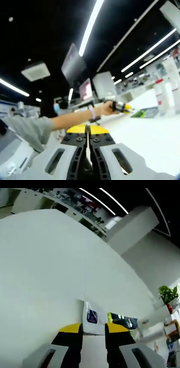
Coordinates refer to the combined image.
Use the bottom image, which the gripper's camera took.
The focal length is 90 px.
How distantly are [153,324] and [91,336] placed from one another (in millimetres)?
234

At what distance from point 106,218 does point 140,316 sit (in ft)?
19.506

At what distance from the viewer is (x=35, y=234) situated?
17.3 cm

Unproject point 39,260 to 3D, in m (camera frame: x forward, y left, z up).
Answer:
(0.138, 0.091, 0.032)

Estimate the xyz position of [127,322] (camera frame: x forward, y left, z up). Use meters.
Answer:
(0.198, -0.101, -0.118)

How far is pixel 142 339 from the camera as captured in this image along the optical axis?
19.8 cm

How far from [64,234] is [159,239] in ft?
12.203

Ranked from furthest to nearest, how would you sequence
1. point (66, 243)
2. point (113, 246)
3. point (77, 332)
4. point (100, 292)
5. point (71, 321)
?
1. point (113, 246)
2. point (66, 243)
3. point (100, 292)
4. point (71, 321)
5. point (77, 332)

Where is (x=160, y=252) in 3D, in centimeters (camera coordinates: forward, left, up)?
(222.9, -241.1, 94.8)

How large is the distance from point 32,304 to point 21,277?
0.143 feet

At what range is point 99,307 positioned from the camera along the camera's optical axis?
16.8 centimetres

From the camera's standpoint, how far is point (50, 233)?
224 millimetres

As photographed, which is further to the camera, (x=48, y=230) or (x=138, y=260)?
(x=138, y=260)

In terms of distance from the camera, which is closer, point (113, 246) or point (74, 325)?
point (74, 325)

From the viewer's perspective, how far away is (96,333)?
0.122m

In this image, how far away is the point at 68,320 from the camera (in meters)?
0.111

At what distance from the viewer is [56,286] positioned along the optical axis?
13.3cm

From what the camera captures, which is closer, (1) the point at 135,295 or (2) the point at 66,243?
(2) the point at 66,243

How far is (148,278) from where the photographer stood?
7.628 feet

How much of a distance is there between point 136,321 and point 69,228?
1.582ft

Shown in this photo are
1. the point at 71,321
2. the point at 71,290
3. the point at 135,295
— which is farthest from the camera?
the point at 135,295

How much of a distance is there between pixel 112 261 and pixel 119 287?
0.753 ft

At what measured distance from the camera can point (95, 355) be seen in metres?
0.092
